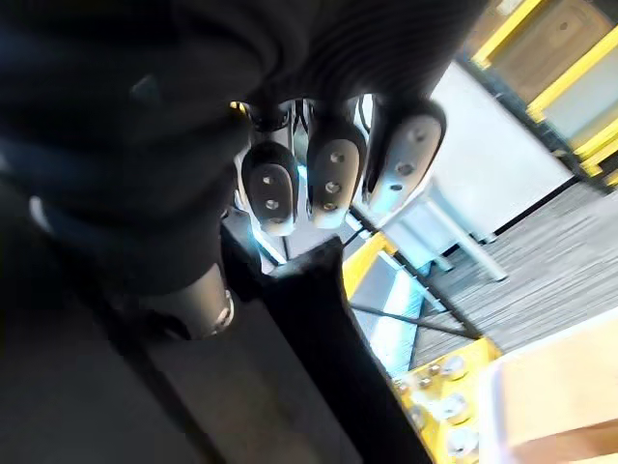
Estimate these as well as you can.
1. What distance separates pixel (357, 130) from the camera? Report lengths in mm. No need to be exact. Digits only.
89
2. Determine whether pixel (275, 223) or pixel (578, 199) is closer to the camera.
pixel (275, 223)
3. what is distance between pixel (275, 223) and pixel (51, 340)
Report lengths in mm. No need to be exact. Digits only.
78
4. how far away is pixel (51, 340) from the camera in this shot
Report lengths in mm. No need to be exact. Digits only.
85
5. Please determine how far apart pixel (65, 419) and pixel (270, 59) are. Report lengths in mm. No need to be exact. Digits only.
107
